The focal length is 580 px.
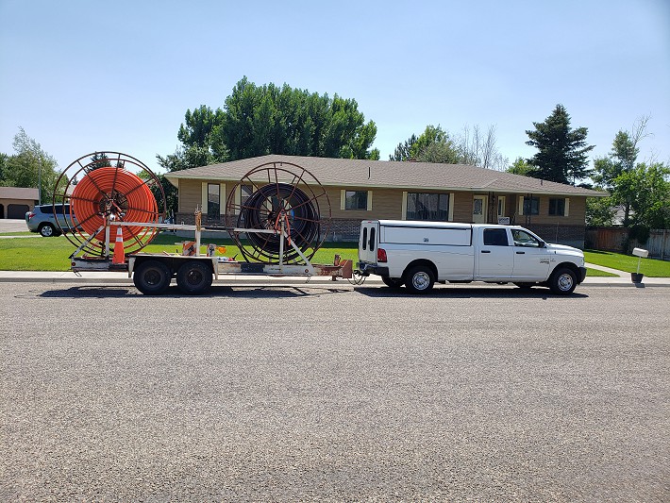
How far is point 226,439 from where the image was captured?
4.86 meters

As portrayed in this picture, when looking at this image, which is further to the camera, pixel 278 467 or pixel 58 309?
pixel 58 309

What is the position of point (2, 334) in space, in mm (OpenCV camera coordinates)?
(-4860, 1213, 8484)

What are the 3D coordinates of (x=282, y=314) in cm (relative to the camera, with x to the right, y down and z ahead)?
(-101, 122, 1118)

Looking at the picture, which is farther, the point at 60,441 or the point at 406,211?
the point at 406,211

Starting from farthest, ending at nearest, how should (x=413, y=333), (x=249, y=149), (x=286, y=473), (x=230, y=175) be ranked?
(x=249, y=149) → (x=230, y=175) → (x=413, y=333) → (x=286, y=473)

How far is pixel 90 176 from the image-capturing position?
1478cm

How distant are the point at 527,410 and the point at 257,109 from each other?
49.1 metres

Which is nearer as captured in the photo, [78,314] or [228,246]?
[78,314]

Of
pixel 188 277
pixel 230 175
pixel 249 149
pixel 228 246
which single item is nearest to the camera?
pixel 188 277

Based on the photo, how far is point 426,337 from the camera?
9320 mm

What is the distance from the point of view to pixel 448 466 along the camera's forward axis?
4480 mm

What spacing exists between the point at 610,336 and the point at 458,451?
6.35m

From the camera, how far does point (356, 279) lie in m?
16.9

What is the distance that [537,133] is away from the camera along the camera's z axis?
57.7 meters

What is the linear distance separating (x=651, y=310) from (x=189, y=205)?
2385 cm

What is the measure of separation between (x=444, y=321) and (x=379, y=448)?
6.37 metres

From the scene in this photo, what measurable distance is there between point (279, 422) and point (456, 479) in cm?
173

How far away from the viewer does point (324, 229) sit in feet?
99.6

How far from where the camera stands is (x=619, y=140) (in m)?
68.6

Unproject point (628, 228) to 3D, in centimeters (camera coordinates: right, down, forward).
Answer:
(1789, -138, 3534)

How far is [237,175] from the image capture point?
98.7ft

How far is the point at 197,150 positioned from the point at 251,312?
3703 centimetres
